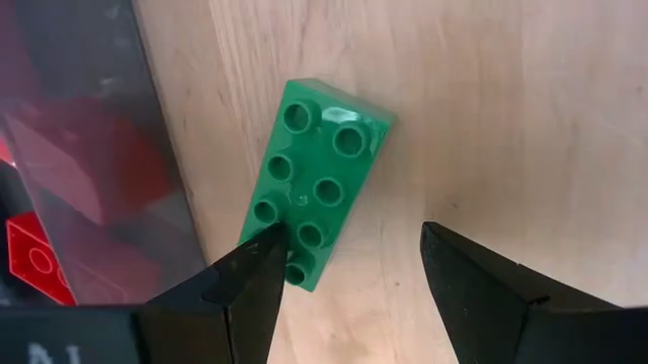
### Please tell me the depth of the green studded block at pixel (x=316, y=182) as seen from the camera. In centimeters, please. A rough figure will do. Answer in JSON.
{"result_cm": 10}

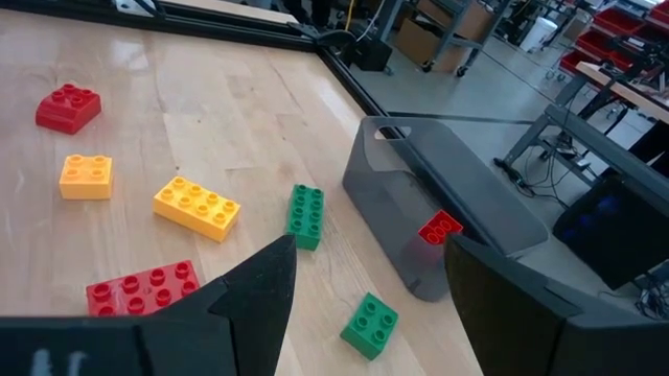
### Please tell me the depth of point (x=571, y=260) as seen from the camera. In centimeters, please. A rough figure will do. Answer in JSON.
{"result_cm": 198}

